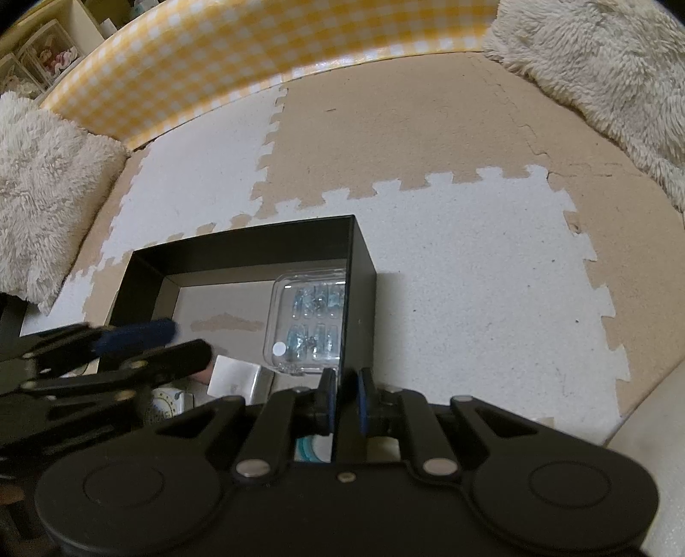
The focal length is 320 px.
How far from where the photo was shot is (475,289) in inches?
8.17

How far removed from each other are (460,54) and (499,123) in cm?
19.6

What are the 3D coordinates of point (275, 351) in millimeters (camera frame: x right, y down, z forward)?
(-48, 36, 203)

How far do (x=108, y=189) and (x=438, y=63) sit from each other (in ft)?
1.949

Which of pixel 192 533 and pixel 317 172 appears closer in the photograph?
pixel 192 533

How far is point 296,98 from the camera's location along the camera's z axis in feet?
1.238

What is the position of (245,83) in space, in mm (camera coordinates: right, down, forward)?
(-171, -349, 416)

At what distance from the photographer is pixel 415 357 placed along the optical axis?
200mm

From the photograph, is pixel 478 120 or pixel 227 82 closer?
pixel 478 120

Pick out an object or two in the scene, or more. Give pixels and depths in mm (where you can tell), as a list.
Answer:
- clear blister pack [308,317]
- white cube [235,377]: 200 mm
- black open box [240,239]: 205 mm

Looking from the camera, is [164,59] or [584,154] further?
[164,59]

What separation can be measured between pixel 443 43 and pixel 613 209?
345 mm

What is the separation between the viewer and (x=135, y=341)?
17.0 centimetres

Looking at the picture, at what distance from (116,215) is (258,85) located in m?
0.309

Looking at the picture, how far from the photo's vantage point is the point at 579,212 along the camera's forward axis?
8.19 inches

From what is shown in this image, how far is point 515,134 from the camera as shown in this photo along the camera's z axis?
10.14 inches

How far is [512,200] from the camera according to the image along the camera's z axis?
22.9 cm

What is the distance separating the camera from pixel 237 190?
1.044ft
